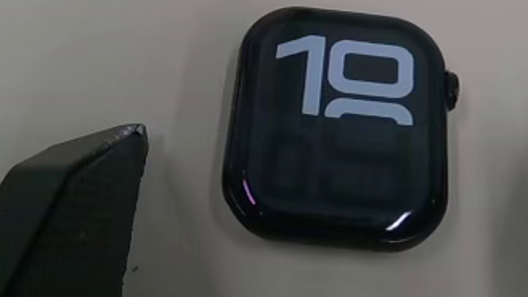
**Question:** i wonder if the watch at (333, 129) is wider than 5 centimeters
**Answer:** No.

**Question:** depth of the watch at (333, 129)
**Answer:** ~101 millimeters.

